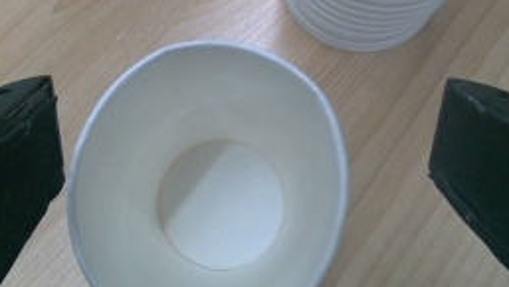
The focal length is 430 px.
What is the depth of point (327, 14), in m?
0.181
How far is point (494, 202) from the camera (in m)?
0.078
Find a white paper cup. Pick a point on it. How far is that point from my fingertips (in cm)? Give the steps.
Where the fingertips would meet: pixel (256, 131), depth ≈ 11.4 cm
White paper cup: pixel (208, 175), depth ≈ 18.7 cm
Forward = object depth - fingertip depth = 18.7 - 11.4 = 7.3 cm
Right of the fingertips ≈ -1.4 cm
Down from the fingertips ≈ 2.4 cm
Straight-line distance = sqrt(forward^2 + right^2 + down^2) = sqrt(7.3^2 + (-1.4)^2 + 2.4^2) = 7.8 cm
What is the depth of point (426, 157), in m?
0.183
